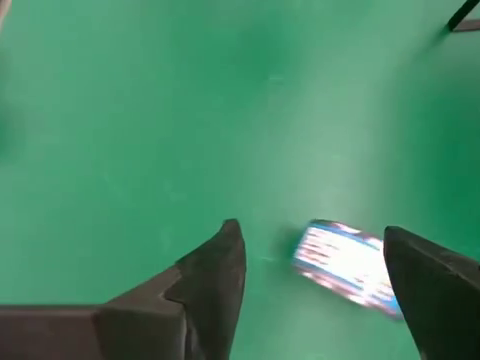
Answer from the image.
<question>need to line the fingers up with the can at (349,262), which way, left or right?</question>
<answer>Right.</answer>
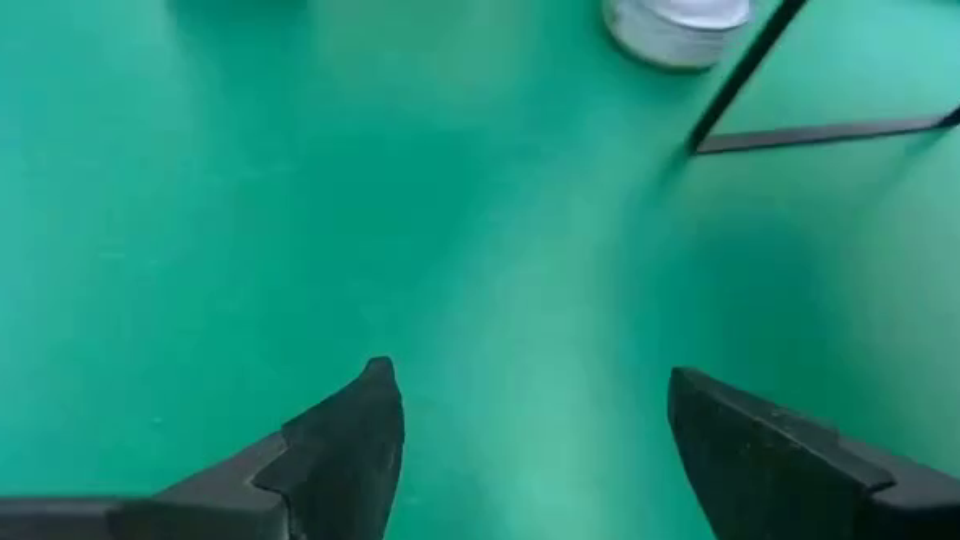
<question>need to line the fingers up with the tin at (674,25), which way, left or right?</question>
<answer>Right.</answer>
